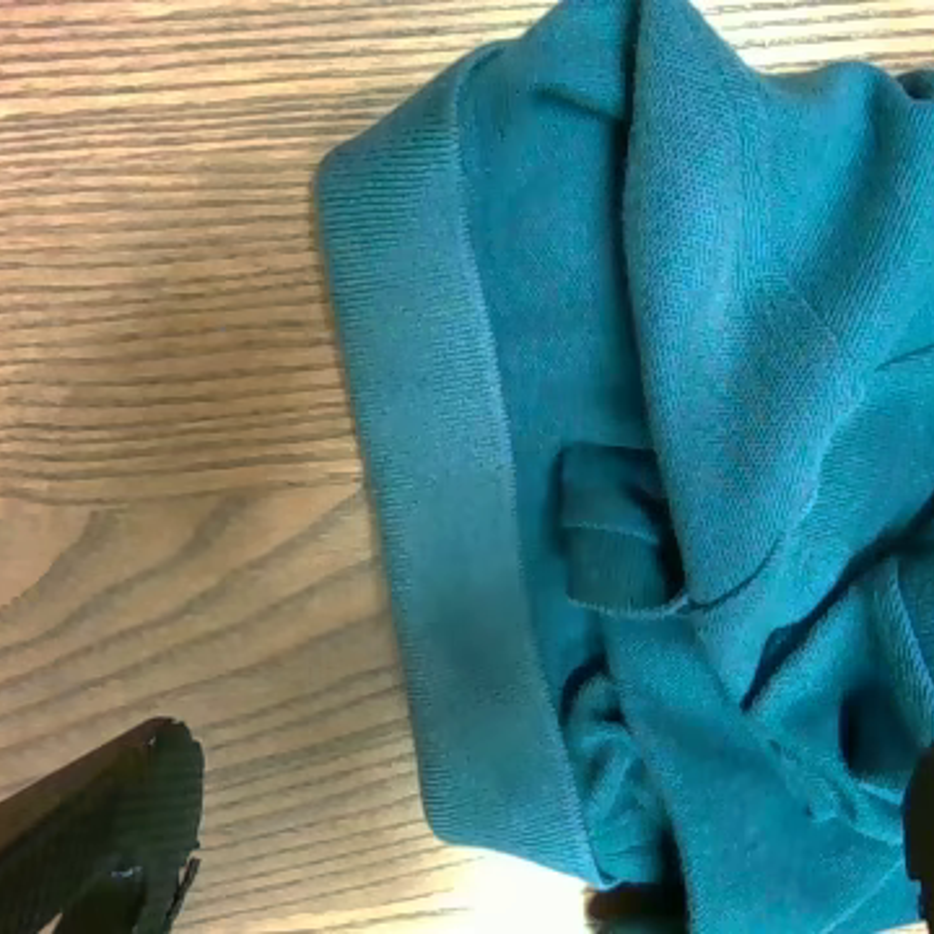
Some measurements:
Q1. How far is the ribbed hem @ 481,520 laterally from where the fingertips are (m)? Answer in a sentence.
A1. The lateral move that lines the hand up with the ribbed hem @ 481,520 is 0.019 meters to the left.

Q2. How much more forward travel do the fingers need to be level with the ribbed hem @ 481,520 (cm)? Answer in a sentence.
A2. Ignoring sideways offset, the ribbed hem @ 481,520 is ahead of the fingertips along the gripper's pointing direction by 10.7 centimeters.

